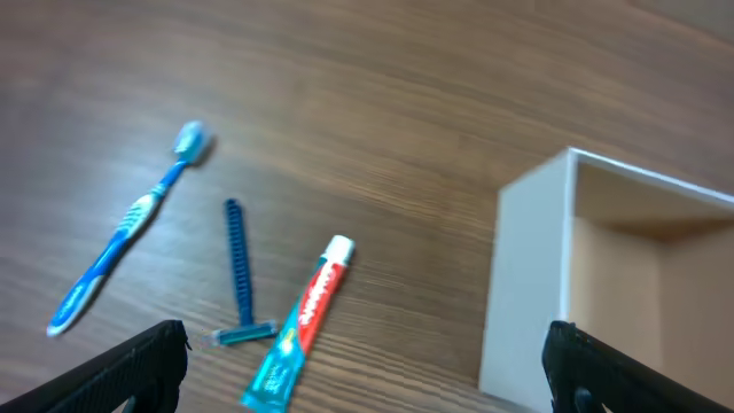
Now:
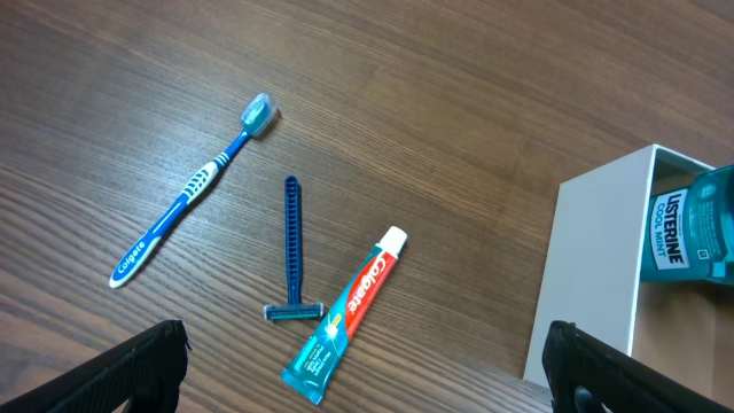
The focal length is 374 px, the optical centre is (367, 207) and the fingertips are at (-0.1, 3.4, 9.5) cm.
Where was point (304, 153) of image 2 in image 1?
[244, 173]
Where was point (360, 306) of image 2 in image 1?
[313, 318]
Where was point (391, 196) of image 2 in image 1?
[334, 206]
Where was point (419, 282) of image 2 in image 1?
[370, 287]
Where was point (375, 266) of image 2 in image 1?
[325, 277]
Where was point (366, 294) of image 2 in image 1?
[318, 305]
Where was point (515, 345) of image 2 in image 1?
[474, 336]
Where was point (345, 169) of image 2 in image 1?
[287, 185]
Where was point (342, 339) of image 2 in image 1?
[297, 353]
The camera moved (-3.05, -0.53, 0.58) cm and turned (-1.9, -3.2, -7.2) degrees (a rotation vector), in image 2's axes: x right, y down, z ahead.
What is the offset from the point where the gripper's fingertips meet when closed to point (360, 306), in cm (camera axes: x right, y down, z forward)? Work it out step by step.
Same point in image 1: (313, 318)
Lens distortion: small
With the camera's turn undone = (313, 318) rotated by (1.9, 3.2, 7.2) degrees = (322, 298)
Shift in x = 322 - 360 = -38 px
Pixels from centre = 322 - 367 = -45 px
Depth = (focal length * move right - pixels from centre * move ahead) / shift = (374 * (-3.05) - (-45) * 0.58) / (-38) = (-1140.7 - (-26.1)) / (-38) = -1114.6 / (-38) = 29.3 cm
Right of the camera = (x - centre x) * depth / focal length = (360 - 367) * 29.3 / 374 = -0.5 cm
Down from the camera = (y - centre y) * depth / focal length = (306 - 207) * 29.3 / 374 = 7.8 cm
From the fingertips = (right, down, depth) - fingertips = (-0.5, 7.8, 29.3) - (-0.1, 3.4, 9.5) = (-0.4, 4.4, 19.8) cm
If I closed now, would that point be between the fingertips? no
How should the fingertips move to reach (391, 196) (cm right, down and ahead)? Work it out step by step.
Same point in image 1: (334, 206)
Lens distortion: small
With the camera's turn undone = (334, 206) rotated by (1.9, 3.2, 7.2) degrees = (356, 191)
Shift in x = 356 - 391 = -35 px
Pixels from centre = 356 - 367 = -11 px
Depth = (focal length * move right - pixels from centre * move ahead) / shift = (374 * (-3.05) - (-11) * 0.58) / (-35) = (-1140.7 - (-6.38)) / (-35) = -1134.32 / (-35) = 32.4 cm
Right of the camera = (x - centre x) * depth / focal length = (391 - 367) * 32.4 / 374 = 2.1 cm
Down from the camera = (y - centre y) * depth / focal length = (196 - 207) * 32.4 / 374 = -1.0 cm
From the fingertips = (right, down, depth) - fingertips = (2.1, -1.0, 32.4) - (-0.1, 3.4, 9.5) = (2.2, -4.4, 22.9) cm
If I closed now, would that point be between the fingertips? no
